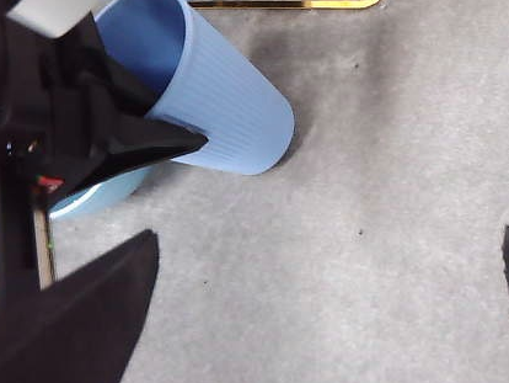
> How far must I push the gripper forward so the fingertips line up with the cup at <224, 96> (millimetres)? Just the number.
136
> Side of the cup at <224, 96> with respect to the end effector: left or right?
left
